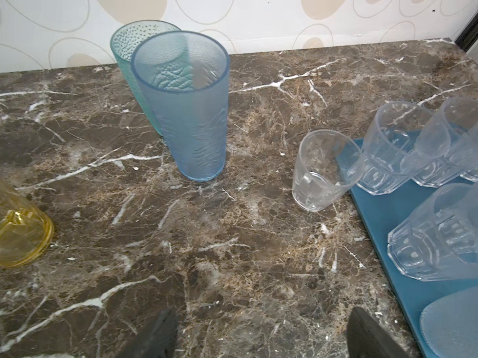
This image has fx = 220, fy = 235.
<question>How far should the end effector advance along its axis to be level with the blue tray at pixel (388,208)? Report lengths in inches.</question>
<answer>8.0 inches.</answer>
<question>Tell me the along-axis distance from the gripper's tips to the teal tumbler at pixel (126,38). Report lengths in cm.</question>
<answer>23.7 centimetres.</answer>
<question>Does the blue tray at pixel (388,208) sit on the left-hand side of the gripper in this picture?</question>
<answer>No.</answer>
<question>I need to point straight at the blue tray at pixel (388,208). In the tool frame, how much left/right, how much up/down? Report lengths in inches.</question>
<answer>Right: 7.0 inches, then down: 2.6 inches.</answer>
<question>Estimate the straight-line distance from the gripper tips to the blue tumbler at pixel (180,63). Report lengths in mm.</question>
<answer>243 millimetres.</answer>
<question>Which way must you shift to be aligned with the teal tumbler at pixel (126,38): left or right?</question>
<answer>Left.</answer>
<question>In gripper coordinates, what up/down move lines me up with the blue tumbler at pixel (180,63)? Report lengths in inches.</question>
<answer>Up: 3.9 inches.</answer>
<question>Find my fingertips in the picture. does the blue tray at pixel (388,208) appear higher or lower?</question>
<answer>Higher.</answer>
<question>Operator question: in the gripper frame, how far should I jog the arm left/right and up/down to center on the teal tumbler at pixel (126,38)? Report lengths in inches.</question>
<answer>Left: 6.0 inches, then up: 4.9 inches.</answer>
